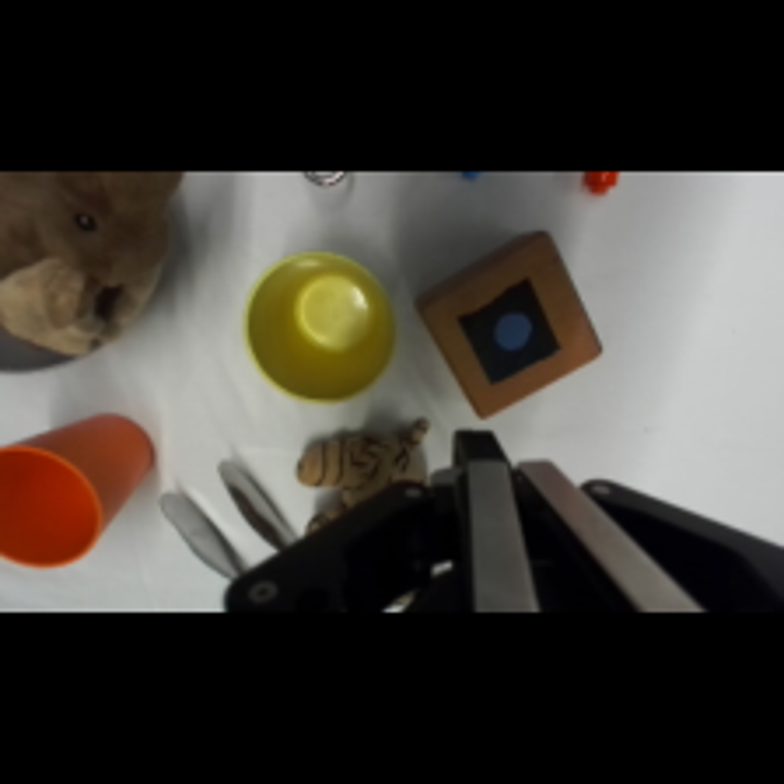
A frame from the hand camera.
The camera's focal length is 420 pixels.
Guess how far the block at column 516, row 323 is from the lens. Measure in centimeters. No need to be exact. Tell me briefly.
Looking through the camera, the block at column 516, row 323 is about 27 cm away.
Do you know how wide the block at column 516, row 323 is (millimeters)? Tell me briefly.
Measured across, the block at column 516, row 323 comes to 88 mm.
